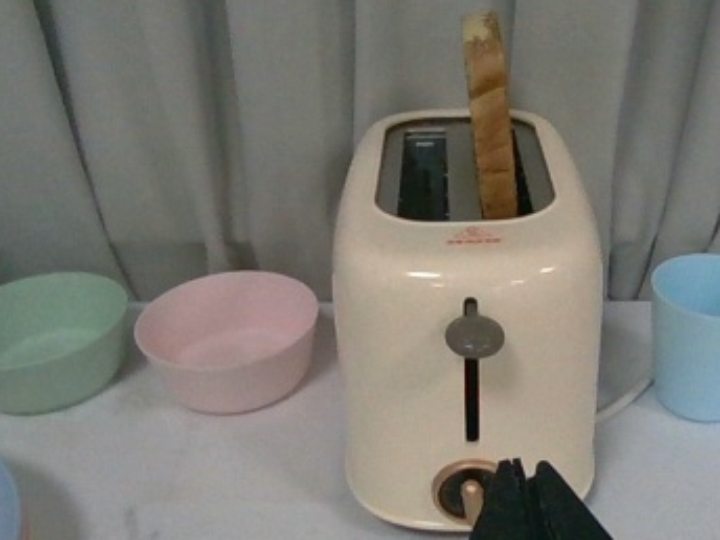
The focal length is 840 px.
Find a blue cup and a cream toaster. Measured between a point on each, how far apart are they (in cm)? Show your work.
Blue cup: pixel (700, 317), depth ≈ 46.4 cm
Cream toaster: pixel (467, 317), depth ≈ 35.6 cm
Gap in the image plane ≈ 13.5 cm
Depth gap = 46.4 − 35.6 = 10.8 cm
Total distance = √(gap in the image plane² + depth gap²) = √(13.5² + 10.8²) = 17.3 cm
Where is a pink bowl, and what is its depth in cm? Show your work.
Position in the image: (225, 338)
Opposite edges: (142, 349), (313, 337)
Apparent size = √((313 − 142)² + (349 − 337)²) = 171 px
Real size ≈ 11.2 cm
Depth = focal length × real size ÷ apparent size = 840 × 11.2 ÷ 171 = 55.0 cm
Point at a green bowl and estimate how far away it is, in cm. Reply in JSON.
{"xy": [53, 333], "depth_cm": 59.6}
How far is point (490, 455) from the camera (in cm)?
39.5
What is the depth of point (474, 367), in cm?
36.7
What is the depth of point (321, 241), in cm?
59.4
